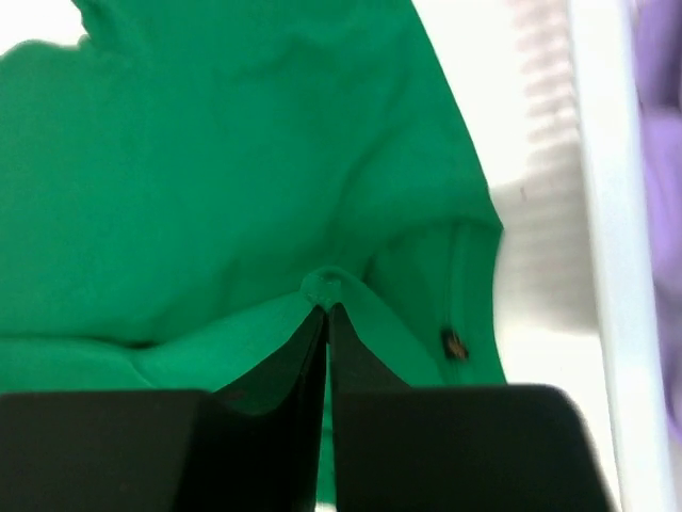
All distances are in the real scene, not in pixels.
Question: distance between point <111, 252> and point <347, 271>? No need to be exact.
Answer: 0.17 meters

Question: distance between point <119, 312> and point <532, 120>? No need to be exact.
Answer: 0.29 meters

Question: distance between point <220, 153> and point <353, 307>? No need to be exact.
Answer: 0.12 meters

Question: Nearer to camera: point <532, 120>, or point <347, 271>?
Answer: Point <532, 120>

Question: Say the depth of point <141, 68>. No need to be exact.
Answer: 0.26 meters

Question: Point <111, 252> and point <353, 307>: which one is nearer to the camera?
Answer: Point <353, 307>

